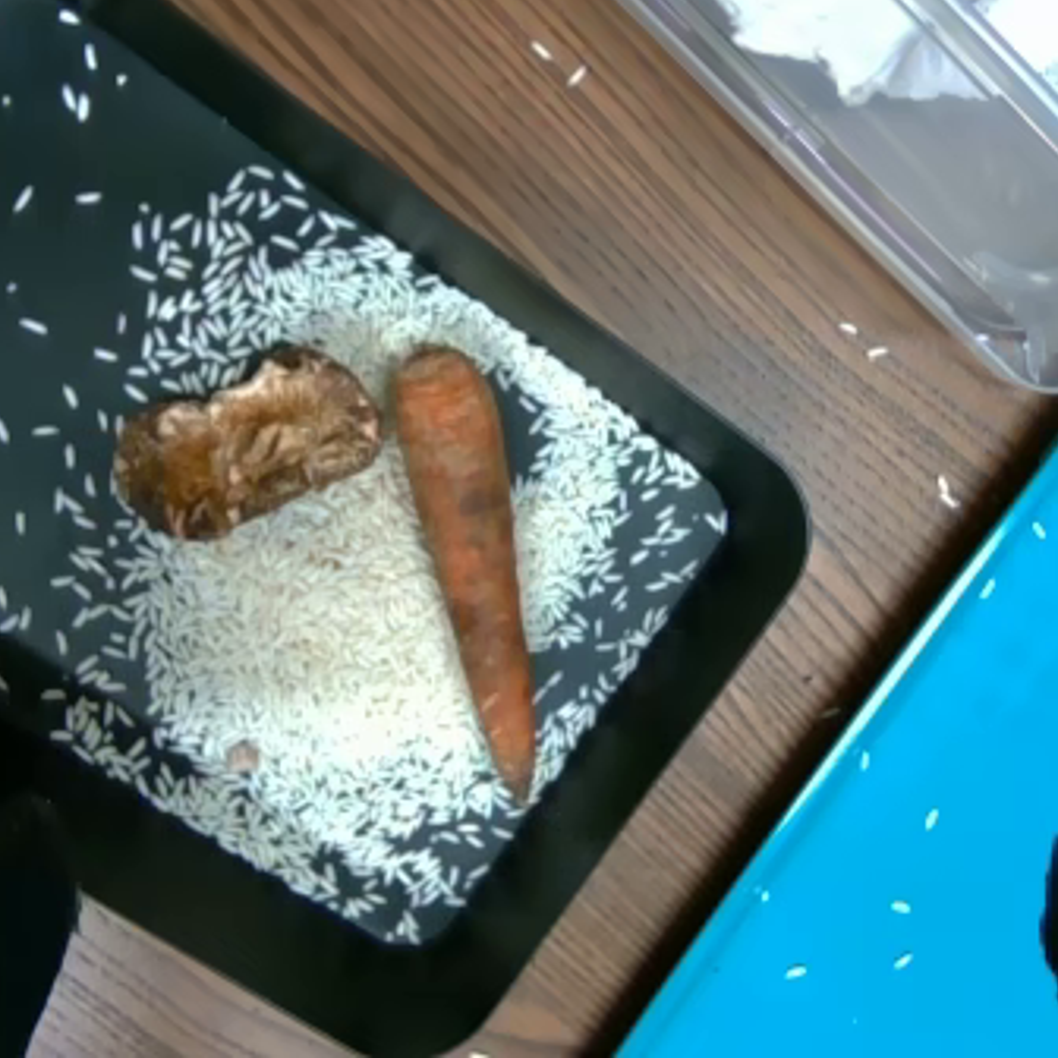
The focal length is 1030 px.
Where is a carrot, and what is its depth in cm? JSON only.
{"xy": [445, 407], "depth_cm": 26.1}
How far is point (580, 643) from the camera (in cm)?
29.8
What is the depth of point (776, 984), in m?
0.316
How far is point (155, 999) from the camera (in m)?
0.291
